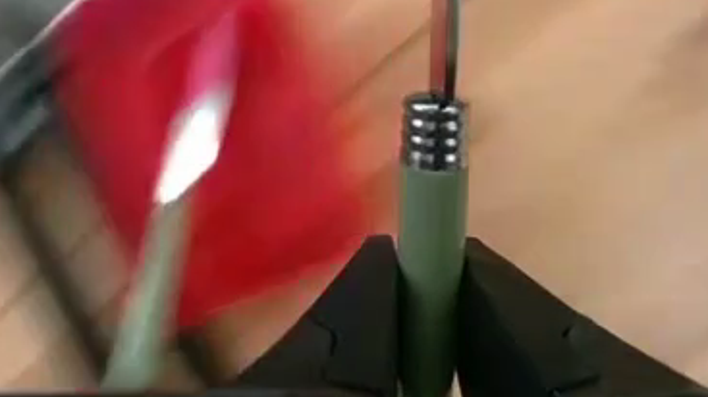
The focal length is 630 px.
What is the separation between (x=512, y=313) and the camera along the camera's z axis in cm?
7.6

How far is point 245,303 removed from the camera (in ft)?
1.206

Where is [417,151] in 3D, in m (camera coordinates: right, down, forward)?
(0.009, -0.007, 0.087)

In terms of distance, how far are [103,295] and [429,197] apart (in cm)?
35.3

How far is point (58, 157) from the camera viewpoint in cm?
40.1

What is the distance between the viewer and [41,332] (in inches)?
15.92

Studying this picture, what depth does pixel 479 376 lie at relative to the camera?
0.282ft

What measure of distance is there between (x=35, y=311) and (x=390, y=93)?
0.871 ft

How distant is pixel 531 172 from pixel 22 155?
32.3 centimetres

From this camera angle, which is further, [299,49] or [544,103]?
[299,49]

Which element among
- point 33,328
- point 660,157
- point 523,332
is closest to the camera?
point 523,332

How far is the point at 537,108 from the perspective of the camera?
33.1cm

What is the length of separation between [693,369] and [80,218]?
35.9 cm

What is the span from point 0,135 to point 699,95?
419 mm

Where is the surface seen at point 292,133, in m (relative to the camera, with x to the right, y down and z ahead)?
(-0.035, -0.037, 0.357)

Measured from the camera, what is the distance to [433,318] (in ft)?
0.299

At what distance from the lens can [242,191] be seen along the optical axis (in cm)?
35.8

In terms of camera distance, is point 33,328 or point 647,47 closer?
point 647,47

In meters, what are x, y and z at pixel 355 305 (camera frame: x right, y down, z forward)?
(0.000, 0.013, 0.078)

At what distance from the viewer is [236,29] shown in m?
0.365

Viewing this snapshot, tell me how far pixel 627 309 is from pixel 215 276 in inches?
8.71

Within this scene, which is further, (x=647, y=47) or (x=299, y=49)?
(x=299, y=49)

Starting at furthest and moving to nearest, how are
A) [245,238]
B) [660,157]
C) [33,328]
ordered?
[33,328]
[245,238]
[660,157]
